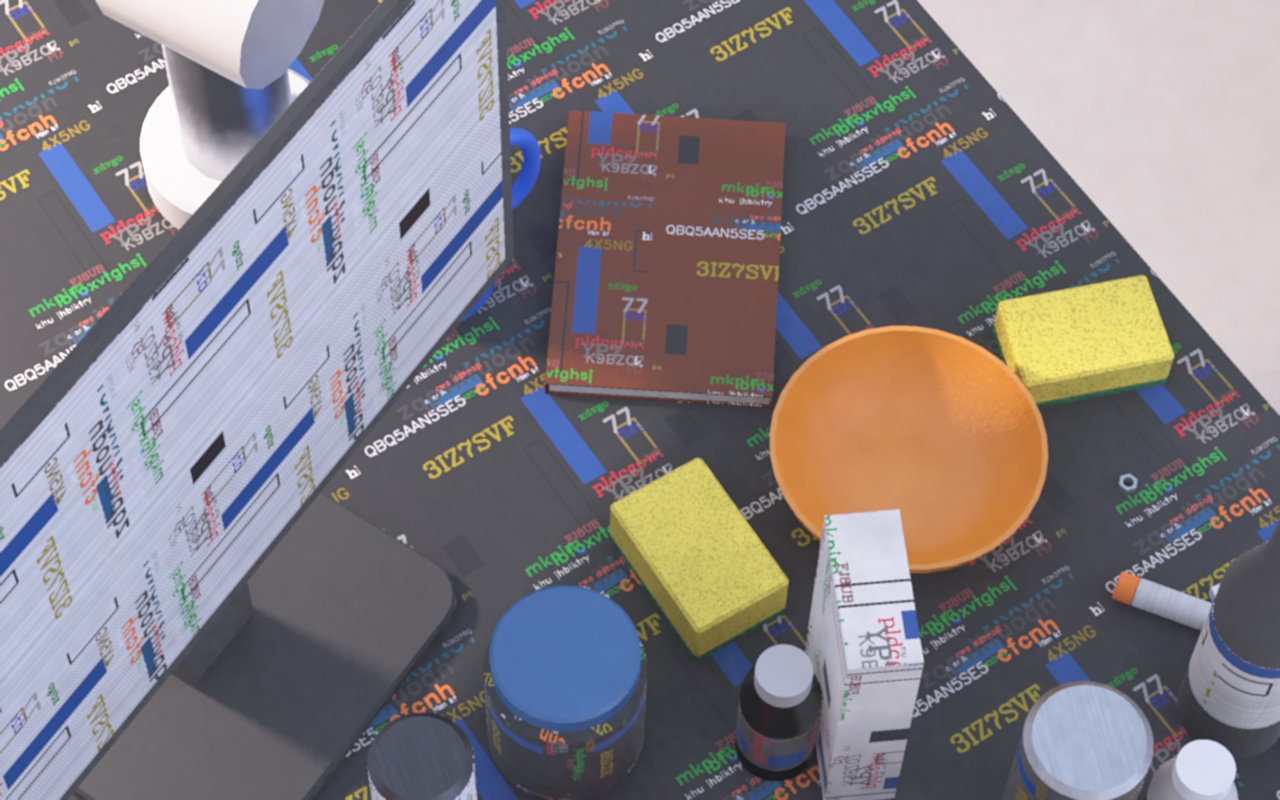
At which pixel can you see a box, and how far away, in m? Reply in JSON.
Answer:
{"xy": [863, 654], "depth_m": 1.587}

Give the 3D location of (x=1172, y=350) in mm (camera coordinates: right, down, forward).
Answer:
(311, -29, 1878)

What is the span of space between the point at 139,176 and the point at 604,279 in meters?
0.290

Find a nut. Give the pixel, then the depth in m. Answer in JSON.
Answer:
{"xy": [1130, 480], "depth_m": 1.833}

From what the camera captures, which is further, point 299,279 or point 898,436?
point 898,436

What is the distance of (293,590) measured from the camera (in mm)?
1781

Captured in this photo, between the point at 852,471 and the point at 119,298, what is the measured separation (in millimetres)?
551

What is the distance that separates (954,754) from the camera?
1.749 meters

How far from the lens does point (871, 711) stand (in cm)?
163.1

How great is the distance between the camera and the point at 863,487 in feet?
5.989

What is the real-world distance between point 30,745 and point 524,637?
26.0 centimetres

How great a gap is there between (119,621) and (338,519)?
239 mm

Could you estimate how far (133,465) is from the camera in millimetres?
1502

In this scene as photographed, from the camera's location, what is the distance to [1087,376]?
1.836m

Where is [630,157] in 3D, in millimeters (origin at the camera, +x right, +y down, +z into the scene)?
(-6, -145, 1925)

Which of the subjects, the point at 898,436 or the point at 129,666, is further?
the point at 898,436

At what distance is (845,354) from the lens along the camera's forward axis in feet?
6.001

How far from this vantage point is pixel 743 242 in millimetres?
1896

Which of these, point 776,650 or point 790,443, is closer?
point 776,650
